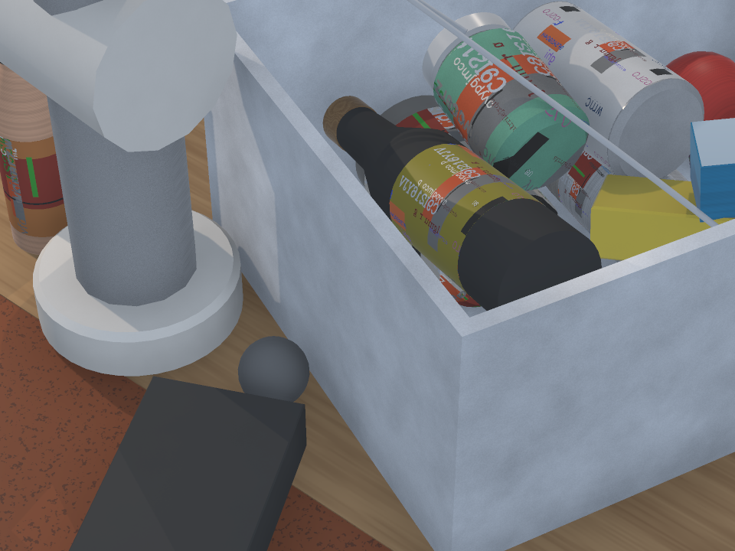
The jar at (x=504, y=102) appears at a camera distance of 91.1 centimetres.
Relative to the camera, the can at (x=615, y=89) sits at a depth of 94.2 centimetres.
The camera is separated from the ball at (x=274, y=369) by 92.2 centimetres.
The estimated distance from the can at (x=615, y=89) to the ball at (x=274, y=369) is 24.5 centimetres.
